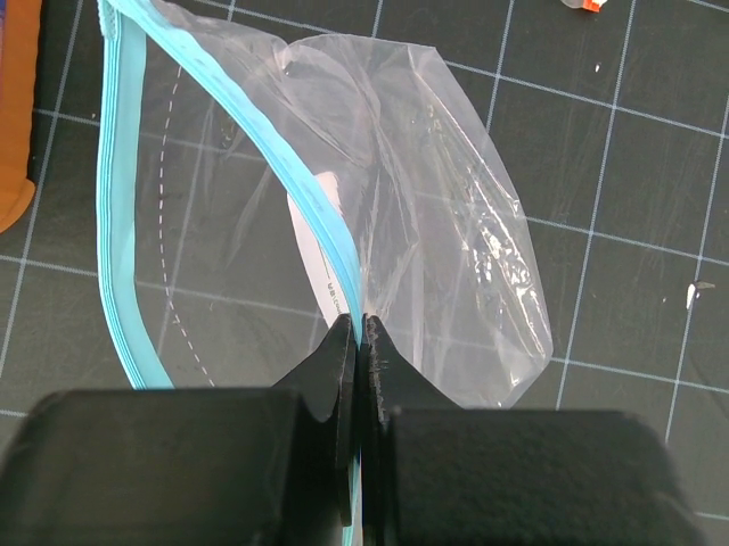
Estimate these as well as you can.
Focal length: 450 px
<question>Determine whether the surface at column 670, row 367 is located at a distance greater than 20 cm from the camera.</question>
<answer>Yes</answer>
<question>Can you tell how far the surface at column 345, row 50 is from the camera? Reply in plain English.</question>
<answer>The surface at column 345, row 50 is at a depth of 34.1 cm.</answer>
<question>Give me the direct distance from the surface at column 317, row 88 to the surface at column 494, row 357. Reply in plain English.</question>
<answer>The vector from the surface at column 317, row 88 to the surface at column 494, row 357 has a length of 25.0 cm.</answer>
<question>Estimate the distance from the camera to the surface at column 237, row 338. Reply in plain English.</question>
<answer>The image puts the surface at column 237, row 338 at a depth of 33.4 cm.</answer>
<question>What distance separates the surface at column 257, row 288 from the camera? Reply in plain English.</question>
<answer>The image puts the surface at column 257, row 288 at a depth of 33.6 cm.</answer>
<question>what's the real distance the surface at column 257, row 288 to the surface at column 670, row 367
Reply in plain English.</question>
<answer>Taking depth into account, the surface at column 257, row 288 and the surface at column 670, row 367 are 35.1 cm apart.</answer>
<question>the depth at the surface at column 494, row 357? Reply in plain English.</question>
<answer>In this image, the depth of the surface at column 494, row 357 is roughly 35.4 cm.</answer>
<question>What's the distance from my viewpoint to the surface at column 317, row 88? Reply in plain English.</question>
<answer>Relative to the camera, the surface at column 317, row 88 sits at a depth of 33.6 cm.</answer>
